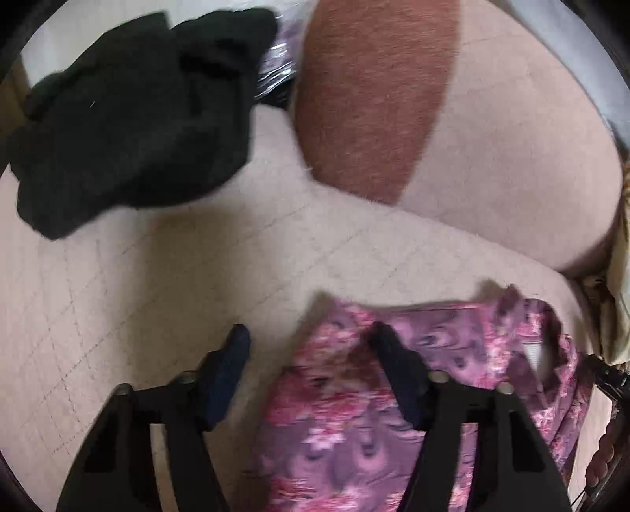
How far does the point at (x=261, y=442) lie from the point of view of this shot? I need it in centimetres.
That's 8.8 cm.

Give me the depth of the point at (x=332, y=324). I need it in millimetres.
It's about 115 mm away.

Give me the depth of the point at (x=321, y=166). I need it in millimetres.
I'd estimate 171 mm.

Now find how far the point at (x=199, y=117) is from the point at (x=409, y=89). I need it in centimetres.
Somewhere around 12.5 cm.

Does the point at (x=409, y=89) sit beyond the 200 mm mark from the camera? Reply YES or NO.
NO

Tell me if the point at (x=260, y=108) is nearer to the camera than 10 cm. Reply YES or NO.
NO

